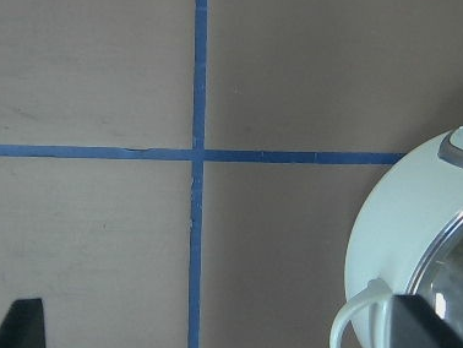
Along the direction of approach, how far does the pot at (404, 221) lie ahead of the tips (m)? 0.208
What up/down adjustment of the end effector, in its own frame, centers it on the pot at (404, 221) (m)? down by 0.040
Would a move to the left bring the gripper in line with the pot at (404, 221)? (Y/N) N
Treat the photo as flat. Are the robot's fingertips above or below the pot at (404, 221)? below
